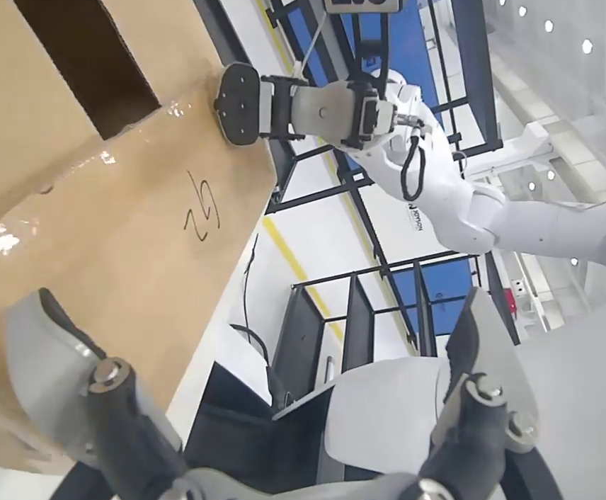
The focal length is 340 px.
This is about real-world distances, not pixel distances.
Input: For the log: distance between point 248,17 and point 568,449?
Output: 293.8 cm
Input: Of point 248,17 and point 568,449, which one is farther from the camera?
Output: Point 248,17
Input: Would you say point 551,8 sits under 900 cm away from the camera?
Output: Yes
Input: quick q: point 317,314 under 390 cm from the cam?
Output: Yes
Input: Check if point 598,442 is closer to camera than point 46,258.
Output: No
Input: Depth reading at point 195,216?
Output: 22.9 cm
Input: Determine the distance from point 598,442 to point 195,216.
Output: 43.9 cm
